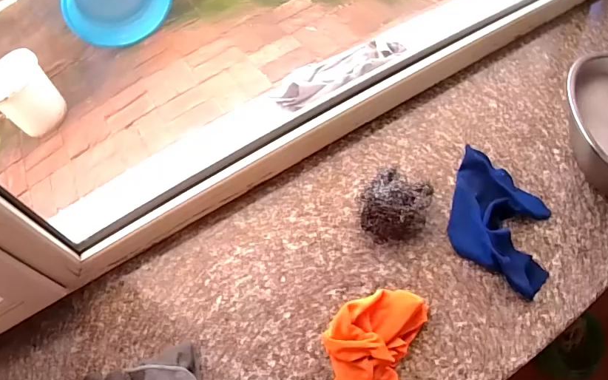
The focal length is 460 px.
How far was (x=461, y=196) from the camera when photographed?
628 millimetres

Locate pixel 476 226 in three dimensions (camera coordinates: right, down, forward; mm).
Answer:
(239, 44, 589)

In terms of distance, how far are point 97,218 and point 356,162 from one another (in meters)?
0.409

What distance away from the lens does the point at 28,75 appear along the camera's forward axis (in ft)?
5.384

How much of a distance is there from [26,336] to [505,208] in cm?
76.1

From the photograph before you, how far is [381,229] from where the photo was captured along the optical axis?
0.606 meters

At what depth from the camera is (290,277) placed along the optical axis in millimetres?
620

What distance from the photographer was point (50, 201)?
65.78 inches

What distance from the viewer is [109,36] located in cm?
200.3

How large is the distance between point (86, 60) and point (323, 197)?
187.4cm

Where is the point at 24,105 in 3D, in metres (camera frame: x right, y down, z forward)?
(-1.199, -0.401, 1.695)

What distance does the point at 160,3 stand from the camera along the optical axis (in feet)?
6.662

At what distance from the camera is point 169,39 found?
205.5cm

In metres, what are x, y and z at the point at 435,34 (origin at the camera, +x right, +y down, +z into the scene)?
(0.247, -0.278, 0.765)

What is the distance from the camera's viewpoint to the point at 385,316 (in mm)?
544
